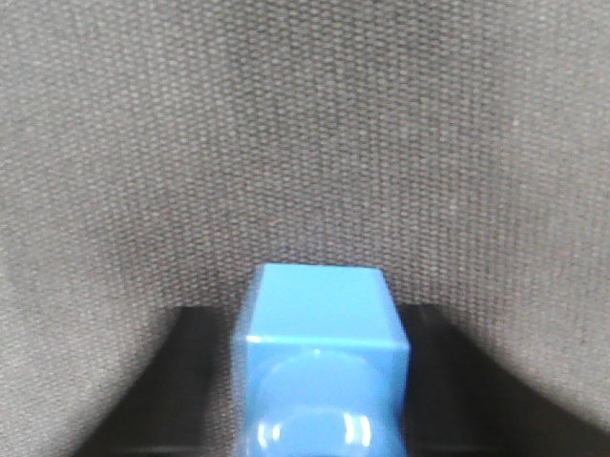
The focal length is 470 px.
What is the distance between the camera and point <194, 162>?
A. 405mm B. 269mm C. 118mm D. 178mm
C
So how far away from us is point <73, 39> in this picture?
A. 793mm B. 110mm C. 411mm D. 213mm
B
What's the straight distance from point <435, 42> over to point <38, 338>?
A. 76mm B. 44mm C. 26mm D. 131mm
D
Depth comparison between point <335, 286> and point <38, 338>: which is farther?
A. point <38, 338> B. point <335, 286>
A
